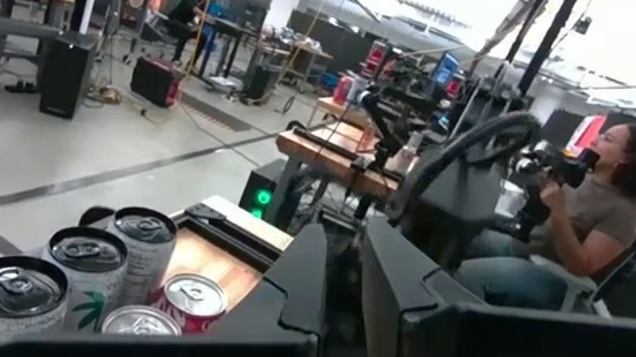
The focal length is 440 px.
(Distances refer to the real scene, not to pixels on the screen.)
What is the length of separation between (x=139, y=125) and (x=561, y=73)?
4.181 meters

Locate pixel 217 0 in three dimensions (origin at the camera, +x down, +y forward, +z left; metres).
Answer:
(-2.156, 5.157, 1.219)

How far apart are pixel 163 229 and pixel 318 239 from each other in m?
0.305

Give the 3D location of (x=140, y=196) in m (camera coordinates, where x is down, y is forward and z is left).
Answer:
(0.111, 2.681, 1.120)

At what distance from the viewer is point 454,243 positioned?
1.063 feet

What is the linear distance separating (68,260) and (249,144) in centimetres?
435.2

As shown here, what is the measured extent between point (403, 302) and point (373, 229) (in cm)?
3.1

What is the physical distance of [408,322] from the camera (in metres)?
0.072

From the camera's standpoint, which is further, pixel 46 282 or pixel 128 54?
pixel 128 54

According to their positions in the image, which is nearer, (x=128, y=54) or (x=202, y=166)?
(x=202, y=166)

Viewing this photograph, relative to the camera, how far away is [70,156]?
278.5 centimetres

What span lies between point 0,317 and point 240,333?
233mm

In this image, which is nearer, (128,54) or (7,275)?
(7,275)

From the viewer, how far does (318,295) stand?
0.227ft

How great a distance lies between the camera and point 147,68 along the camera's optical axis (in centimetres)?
444.8

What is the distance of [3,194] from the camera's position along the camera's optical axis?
6.937ft

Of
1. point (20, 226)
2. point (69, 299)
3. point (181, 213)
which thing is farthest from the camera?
point (20, 226)

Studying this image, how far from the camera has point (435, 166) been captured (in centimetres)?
31.1

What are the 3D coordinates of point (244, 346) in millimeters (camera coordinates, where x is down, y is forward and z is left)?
(14, 35, 6)

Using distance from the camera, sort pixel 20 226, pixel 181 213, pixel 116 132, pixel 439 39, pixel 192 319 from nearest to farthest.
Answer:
pixel 192 319, pixel 181 213, pixel 20 226, pixel 116 132, pixel 439 39

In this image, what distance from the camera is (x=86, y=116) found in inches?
138.95

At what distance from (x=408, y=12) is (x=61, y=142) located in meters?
3.733

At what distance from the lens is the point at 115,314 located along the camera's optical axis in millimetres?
296
